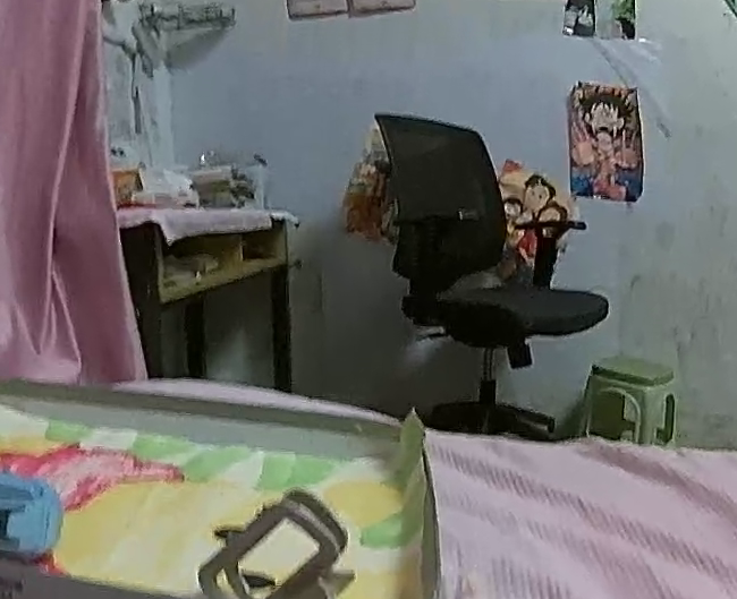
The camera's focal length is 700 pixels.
How far away does the surface at (349, 256) sit from the point where this was shot?
a. 7 feet
b. 23 feet
c. 16 feet
d. 11 feet
a
From the camera, how far is the pink bedsheet near (722, 576)? Round it.
1 foot
Please identify which of the surface at (228, 246) and the surface at (671, 341) is nearest the camera.
a. the surface at (228, 246)
b. the surface at (671, 341)
a
Compute the norm of the vector from the pink bedsheet near (722, 576) to the surface at (618, 317).
a. 6 feet
b. 3 feet
a
Looking at this photo, what's the depth of the surface at (194, 546)? Round it.
1 foot
Checking: how far is the surface at (306, 102) from my camera right now?
a. 5 feet
b. 7 feet
c. 11 feet
d. 3 feet
b
So how far away from us is the surface at (273, 277) in this picture?
a. 7 feet
b. 3 feet
c. 5 feet
d. 11 feet
a
